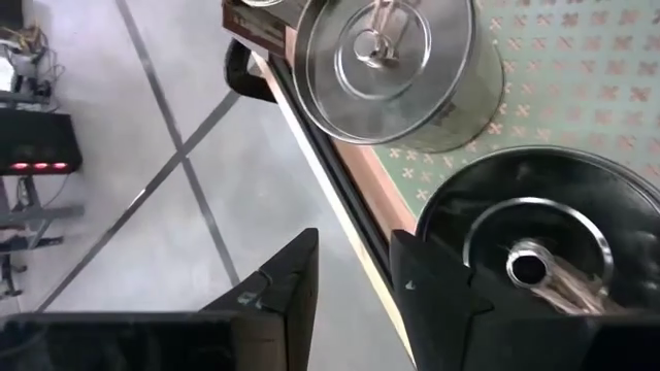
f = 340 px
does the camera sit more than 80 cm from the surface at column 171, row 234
yep
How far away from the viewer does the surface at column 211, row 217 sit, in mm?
~1501 mm
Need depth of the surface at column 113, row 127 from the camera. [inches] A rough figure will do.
~70 in
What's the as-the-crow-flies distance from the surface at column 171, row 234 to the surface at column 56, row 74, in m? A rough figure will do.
~1.36 m
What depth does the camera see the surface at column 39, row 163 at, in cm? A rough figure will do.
~172 cm
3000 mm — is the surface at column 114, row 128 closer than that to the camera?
yep
